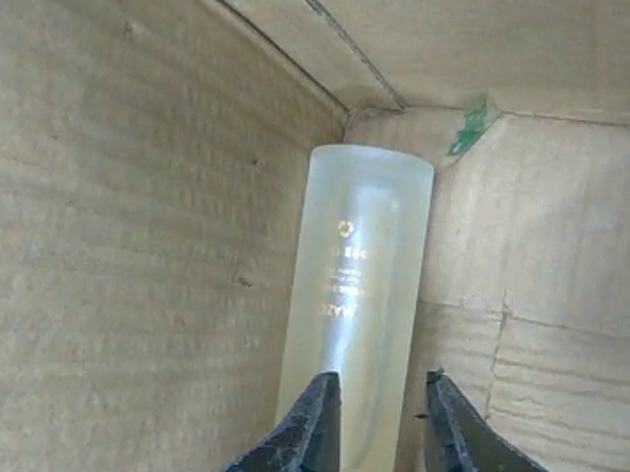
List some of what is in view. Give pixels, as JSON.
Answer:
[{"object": "frosted pale bottle", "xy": [356, 297]}]

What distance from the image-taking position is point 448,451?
0.10 m

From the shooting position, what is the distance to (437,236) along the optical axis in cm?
28.0

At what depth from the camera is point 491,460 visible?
0.09 m

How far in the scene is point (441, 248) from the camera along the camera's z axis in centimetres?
28.0
